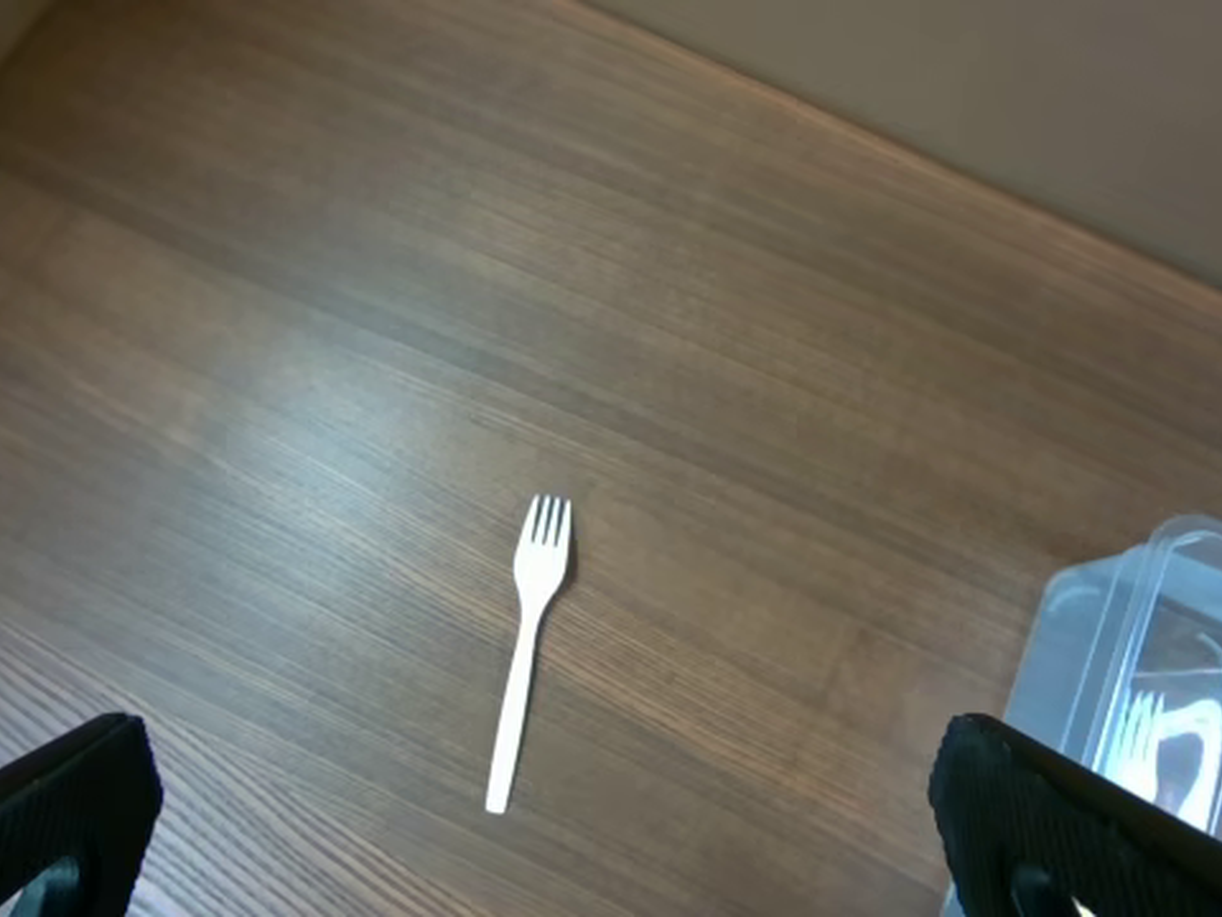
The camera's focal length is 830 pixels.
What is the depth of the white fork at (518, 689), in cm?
43.4
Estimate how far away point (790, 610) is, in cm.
45.1
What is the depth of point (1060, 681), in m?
0.439
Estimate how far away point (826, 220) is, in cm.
50.7
